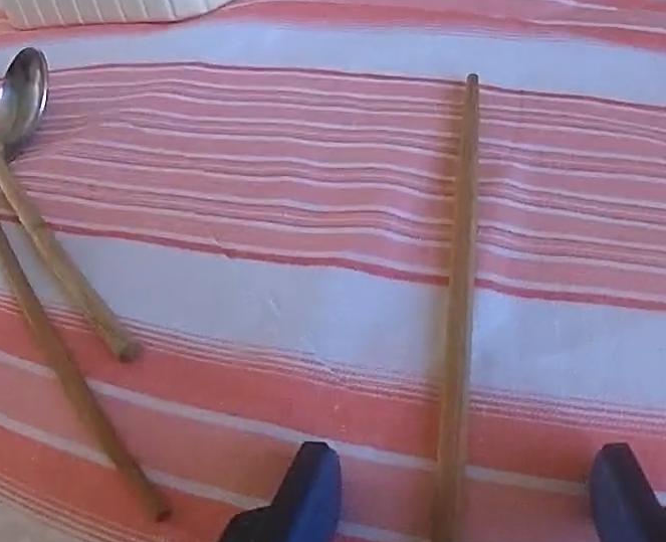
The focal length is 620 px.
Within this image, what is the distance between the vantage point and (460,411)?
130 millimetres

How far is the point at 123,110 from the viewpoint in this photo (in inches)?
8.71

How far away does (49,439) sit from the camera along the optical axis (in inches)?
5.64

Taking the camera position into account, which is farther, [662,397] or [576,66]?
[576,66]

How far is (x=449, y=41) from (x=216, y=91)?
0.286 feet

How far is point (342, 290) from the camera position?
155 mm

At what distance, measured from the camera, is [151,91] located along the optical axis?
22.5 centimetres

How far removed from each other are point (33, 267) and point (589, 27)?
21.4 centimetres

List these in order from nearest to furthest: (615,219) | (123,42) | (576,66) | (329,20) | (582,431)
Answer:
(582,431) → (615,219) → (576,66) → (329,20) → (123,42)

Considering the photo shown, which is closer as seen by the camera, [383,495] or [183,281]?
[383,495]

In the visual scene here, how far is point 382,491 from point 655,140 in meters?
0.132

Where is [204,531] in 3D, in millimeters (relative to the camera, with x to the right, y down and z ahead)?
(-30, 55, 123)

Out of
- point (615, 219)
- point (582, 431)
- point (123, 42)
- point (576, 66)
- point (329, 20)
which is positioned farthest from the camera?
point (123, 42)

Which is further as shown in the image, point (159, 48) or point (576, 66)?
point (159, 48)

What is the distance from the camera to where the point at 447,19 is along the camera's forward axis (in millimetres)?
223

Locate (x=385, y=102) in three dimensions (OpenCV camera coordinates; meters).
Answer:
(0.016, -0.056, 0.199)

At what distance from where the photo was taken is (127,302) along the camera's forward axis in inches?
6.51

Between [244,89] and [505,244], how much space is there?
4.51 inches

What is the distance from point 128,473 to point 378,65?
15.6 centimetres

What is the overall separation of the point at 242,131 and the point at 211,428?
10.4 centimetres

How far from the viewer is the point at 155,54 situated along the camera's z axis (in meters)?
0.243

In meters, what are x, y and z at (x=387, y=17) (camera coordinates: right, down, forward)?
(0.018, -0.101, 0.231)

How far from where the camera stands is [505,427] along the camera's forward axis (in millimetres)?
126
